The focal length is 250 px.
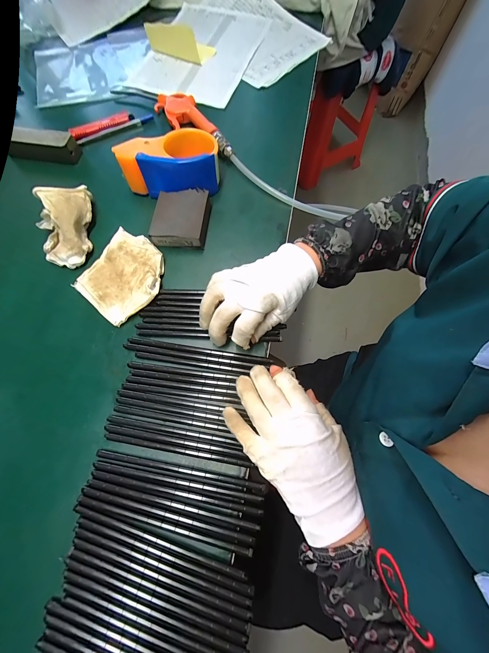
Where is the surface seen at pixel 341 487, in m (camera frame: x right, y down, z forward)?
(0.082, 0.136, 0.213)

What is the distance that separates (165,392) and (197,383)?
0.117 feet

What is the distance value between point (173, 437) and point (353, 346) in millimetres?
1036

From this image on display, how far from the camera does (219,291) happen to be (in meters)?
0.27

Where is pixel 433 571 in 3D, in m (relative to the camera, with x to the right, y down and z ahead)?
(0.109, 0.141, 0.145)

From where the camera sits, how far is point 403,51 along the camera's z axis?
1.35 metres

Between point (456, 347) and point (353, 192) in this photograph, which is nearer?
point (456, 347)

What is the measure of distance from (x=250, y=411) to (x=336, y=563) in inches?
5.17

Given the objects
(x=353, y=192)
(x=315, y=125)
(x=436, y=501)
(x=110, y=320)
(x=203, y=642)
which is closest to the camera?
(x=436, y=501)

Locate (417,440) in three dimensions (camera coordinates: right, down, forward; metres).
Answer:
(0.123, 0.081, 0.178)

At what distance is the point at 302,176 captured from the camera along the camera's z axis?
4.480 feet

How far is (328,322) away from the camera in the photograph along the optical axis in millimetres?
1110

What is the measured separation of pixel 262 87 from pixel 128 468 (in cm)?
63.7

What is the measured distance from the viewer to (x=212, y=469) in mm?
255

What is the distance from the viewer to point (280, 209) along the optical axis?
1.213ft

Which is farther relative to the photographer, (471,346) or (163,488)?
(163,488)

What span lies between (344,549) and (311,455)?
0.07 meters

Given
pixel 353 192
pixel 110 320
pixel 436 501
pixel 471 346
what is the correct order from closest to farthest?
pixel 436 501
pixel 471 346
pixel 110 320
pixel 353 192

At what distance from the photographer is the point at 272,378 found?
10.11 inches

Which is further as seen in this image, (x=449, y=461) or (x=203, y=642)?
(x=203, y=642)

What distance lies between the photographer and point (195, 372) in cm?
28.6

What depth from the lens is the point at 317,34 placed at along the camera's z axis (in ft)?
1.68

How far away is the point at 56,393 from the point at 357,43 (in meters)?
1.27
